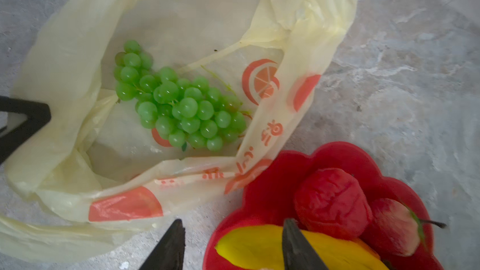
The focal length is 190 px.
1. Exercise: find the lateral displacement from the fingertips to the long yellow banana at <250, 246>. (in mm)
Approximately 13 mm to the right.
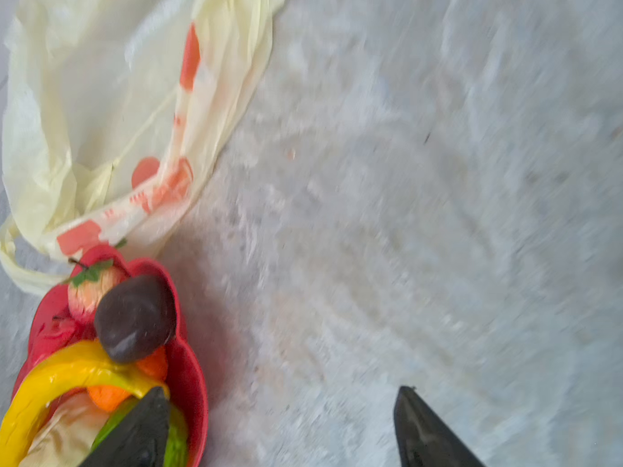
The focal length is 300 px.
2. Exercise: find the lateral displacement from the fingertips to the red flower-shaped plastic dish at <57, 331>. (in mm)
Approximately 197 mm to the left.
